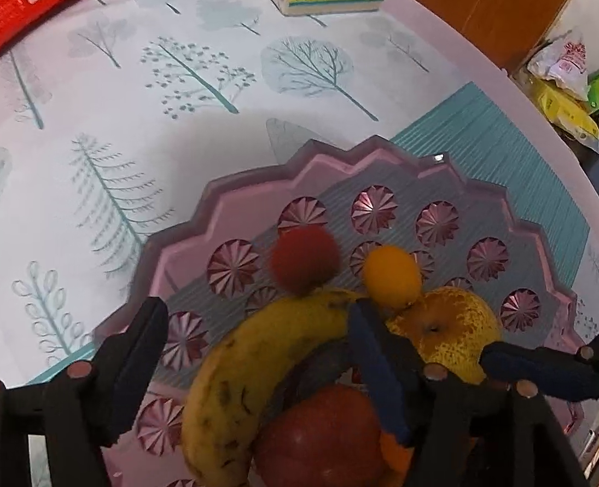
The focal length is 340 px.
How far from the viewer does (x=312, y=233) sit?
153mm

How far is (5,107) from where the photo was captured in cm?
20.8

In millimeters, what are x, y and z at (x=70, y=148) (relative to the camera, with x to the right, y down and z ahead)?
(-176, -72, 208)

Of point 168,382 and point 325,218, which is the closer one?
point 168,382

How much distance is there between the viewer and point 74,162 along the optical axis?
0.205 meters

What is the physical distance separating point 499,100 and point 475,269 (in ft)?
0.854

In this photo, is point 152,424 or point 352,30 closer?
point 152,424

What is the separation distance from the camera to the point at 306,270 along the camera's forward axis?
15.0 cm

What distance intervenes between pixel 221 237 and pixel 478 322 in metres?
0.130

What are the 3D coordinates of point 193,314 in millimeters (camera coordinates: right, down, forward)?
(-48, 33, 147)

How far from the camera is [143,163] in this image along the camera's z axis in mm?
216

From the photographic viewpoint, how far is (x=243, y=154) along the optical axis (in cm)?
23.4

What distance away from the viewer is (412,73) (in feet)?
1.004

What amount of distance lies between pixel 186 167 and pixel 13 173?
5.87 inches

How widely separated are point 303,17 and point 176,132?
0.690ft

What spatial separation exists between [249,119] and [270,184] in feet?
0.379

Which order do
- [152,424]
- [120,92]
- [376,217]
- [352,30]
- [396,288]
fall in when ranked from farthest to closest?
[352,30] → [120,92] → [376,217] → [396,288] → [152,424]

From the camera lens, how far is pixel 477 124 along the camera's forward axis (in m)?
0.300

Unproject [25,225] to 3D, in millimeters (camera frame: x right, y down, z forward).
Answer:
(-194, -10, 182)

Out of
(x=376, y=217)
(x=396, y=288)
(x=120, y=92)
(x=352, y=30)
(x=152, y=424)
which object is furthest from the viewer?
(x=352, y=30)

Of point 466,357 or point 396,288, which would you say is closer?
point 466,357

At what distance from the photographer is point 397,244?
197mm

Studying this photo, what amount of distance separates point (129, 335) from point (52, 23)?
1.355 ft
